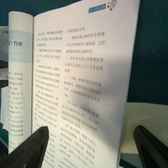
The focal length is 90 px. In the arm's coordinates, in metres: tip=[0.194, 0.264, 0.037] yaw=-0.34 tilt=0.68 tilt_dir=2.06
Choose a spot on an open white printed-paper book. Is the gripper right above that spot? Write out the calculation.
Open white printed-paper book: at (82, 73)
Spot straight below the gripper: (100, 123)
Offset right in the image ≈ -0.024 m
Offset up in the image ≈ 0.059 m
Image right, in the arm's axes = (cos(yaw), sin(yaw)) = (cos(-0.34), sin(-0.34)) = (0.943, -0.333)
Image up, in the arm's axes = (-sin(yaw), cos(yaw)) = (0.333, 0.943)
Move = offset right · image right + offset up · image up = -0.024 · (0.943, -0.333) + 0.059 · (0.333, 0.943) = (-0.003, 0.064) m
Goal = tip + move = (0.194, 0.264) + (-0.003, 0.064) = (0.191, 0.328) m
Length of the move = √((-0.003)² + 0.064²) = 0.064 m
Lined up (within 0.02 m)? 0.064 ≥ 0.02, so no
